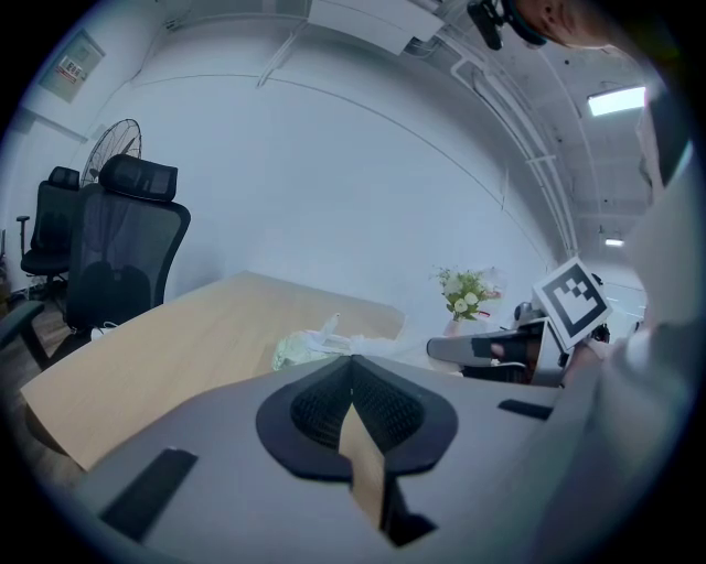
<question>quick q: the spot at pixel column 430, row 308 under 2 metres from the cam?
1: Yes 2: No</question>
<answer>1: Yes</answer>
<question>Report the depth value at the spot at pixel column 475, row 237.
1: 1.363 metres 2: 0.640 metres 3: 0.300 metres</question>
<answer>1: 1.363 metres</answer>
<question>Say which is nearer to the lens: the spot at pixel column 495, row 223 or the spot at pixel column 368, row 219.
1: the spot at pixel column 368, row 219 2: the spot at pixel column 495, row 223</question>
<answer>1: the spot at pixel column 368, row 219</answer>
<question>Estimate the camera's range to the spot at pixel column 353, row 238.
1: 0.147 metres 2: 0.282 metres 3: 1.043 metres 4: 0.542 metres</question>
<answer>3: 1.043 metres</answer>
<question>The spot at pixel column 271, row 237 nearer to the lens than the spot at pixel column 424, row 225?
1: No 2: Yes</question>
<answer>2: Yes</answer>
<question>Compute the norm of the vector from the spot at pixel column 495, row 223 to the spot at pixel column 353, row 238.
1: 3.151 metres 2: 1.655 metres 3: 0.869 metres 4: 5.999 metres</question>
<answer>2: 1.655 metres</answer>
